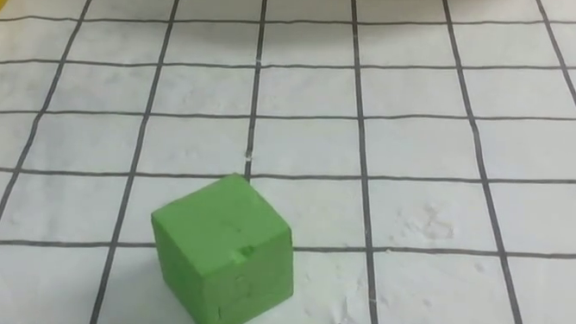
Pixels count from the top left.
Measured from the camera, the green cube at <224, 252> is 0.24 m away.
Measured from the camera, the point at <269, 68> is 0.38 m away.
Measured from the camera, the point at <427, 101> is 0.36 m away.
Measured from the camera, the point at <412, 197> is 0.31 m away.
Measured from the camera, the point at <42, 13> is 0.41 m away.
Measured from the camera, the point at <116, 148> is 0.33 m away.
